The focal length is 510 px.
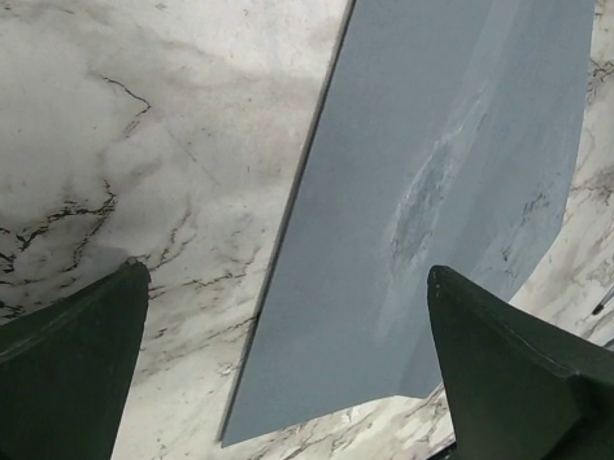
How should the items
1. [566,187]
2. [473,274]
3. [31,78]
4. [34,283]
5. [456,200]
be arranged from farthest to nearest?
[566,187], [473,274], [456,200], [34,283], [31,78]

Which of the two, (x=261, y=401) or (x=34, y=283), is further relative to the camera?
(x=261, y=401)

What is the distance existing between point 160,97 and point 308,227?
75 mm

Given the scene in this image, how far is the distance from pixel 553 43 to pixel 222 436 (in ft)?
0.760

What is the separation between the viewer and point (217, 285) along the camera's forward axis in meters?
0.175

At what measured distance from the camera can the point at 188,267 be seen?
0.164 m

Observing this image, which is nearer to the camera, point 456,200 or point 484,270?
point 456,200

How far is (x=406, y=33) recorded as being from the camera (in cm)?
17.5

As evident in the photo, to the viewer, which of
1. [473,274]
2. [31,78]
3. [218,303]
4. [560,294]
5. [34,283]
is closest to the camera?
[31,78]

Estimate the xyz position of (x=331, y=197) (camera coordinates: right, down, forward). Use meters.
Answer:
(0.009, -0.012, 0.188)

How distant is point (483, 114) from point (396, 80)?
0.205 ft

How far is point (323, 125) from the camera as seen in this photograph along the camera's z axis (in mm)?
171

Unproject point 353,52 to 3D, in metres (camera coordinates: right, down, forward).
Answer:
(0.015, -0.058, 0.165)

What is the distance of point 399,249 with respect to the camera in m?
0.228

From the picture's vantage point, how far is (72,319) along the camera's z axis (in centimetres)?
10.2

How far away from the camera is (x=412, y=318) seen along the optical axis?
0.856ft

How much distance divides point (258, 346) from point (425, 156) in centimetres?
10.2

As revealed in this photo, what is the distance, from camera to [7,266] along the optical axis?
12.9 centimetres

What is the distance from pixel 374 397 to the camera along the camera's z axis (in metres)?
0.274

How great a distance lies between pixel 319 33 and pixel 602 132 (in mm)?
240

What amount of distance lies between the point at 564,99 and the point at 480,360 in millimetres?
213

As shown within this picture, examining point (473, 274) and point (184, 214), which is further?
point (473, 274)

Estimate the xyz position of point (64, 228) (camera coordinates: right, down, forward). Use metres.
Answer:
(-0.064, 0.000, 0.133)
